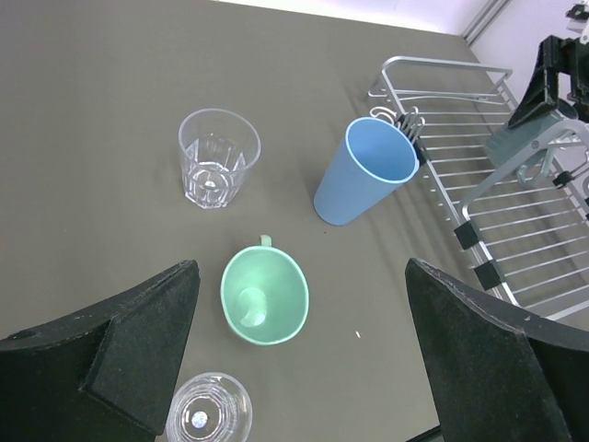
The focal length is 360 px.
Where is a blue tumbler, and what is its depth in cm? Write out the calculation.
Position in the image: (375, 158)
Edges: (313, 199), (403, 134)
Size in pixels = √((403 - 313)² + (199 - 134)²) = 111 px
Actual size ≈ 13.4 cm
Depth = focal length × actual size / size in pixels = 360 × 13.4 / 111 = 43.5 cm
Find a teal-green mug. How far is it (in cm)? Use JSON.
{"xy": [264, 290], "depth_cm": 39.3}
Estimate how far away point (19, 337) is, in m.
0.073
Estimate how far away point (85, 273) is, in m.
0.351
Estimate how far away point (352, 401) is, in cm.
38.0
